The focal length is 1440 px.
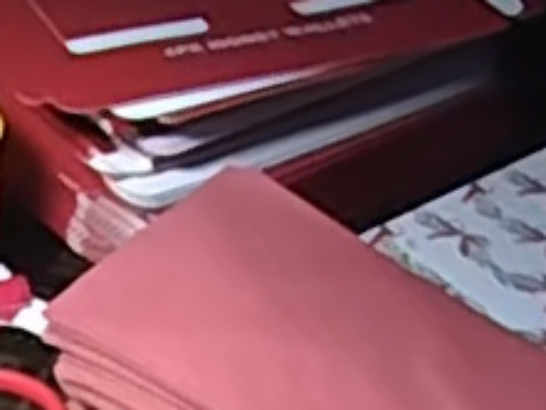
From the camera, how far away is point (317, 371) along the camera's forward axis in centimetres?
41.6

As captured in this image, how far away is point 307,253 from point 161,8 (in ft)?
0.572

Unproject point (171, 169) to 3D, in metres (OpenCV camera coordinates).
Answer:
(-0.039, -0.014, 0.549)

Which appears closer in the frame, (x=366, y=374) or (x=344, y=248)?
(x=366, y=374)

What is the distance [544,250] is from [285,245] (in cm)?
14.4

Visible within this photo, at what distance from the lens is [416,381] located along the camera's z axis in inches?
16.39

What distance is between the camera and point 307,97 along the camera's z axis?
566 millimetres

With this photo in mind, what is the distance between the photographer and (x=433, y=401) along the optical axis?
40.9 cm

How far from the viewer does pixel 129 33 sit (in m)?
0.558

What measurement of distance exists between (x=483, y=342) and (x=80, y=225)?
0.195 m

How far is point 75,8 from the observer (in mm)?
583

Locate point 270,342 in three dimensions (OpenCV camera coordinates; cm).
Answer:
(-0.1, 4.1, 42.8)

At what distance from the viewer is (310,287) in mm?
452

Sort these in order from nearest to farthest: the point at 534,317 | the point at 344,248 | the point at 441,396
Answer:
the point at 441,396 < the point at 344,248 < the point at 534,317

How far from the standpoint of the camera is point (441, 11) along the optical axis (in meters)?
0.603

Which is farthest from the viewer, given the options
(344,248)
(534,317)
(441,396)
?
(534,317)

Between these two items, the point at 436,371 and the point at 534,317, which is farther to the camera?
the point at 534,317

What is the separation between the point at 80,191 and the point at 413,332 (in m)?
0.177

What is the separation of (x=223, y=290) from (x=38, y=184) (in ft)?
0.556

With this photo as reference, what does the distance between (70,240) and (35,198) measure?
0.095 ft

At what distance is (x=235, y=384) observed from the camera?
1.361 ft

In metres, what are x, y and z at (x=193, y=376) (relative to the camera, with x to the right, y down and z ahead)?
(-0.023, 0.050, 0.420)

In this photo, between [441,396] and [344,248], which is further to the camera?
[344,248]
